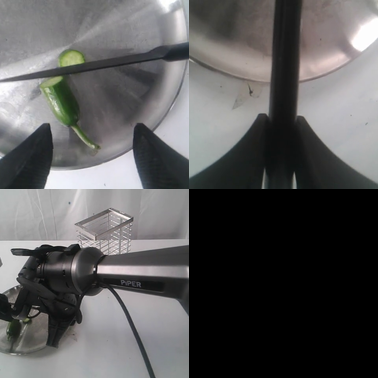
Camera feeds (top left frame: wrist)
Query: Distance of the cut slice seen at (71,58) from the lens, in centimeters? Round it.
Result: 20 centimeters
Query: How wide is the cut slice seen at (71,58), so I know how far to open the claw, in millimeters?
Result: 17 millimeters
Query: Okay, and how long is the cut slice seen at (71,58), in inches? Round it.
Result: 1 inch
